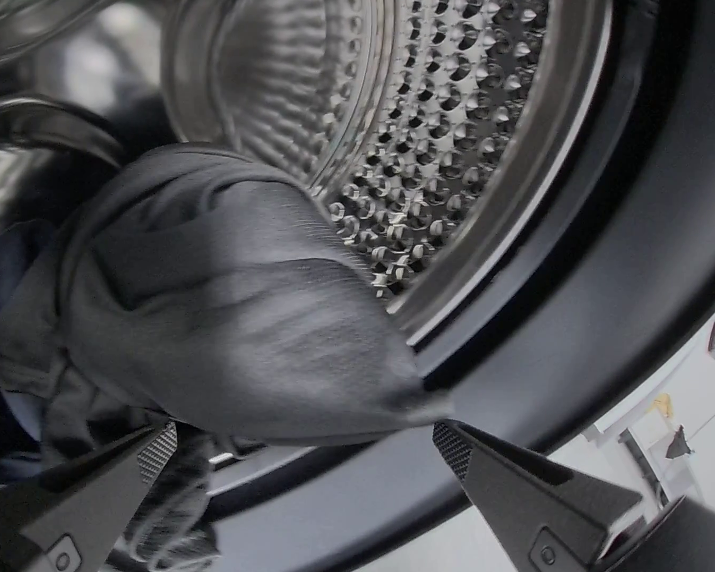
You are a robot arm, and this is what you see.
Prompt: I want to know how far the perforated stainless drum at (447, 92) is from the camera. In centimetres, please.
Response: 21.6 centimetres

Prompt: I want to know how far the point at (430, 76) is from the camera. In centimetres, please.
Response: 22.2 centimetres

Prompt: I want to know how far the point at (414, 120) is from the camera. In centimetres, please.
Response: 25.5 centimetres

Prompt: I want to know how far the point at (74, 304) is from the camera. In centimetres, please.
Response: 7.6 centimetres

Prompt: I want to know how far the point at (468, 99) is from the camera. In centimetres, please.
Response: 20.3 centimetres

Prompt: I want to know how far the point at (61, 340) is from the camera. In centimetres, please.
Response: 7.9 centimetres

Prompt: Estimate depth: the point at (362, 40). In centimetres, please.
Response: 24.2 centimetres

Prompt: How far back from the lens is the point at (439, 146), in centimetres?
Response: 24.3 centimetres

